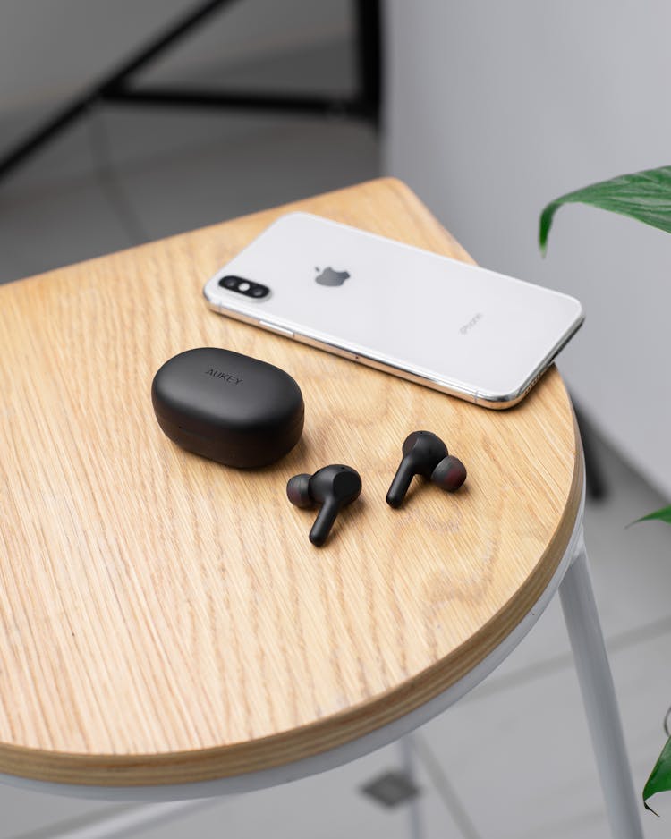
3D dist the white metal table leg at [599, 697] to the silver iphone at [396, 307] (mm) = 180
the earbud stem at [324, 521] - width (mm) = 6
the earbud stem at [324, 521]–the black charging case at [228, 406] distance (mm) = 58
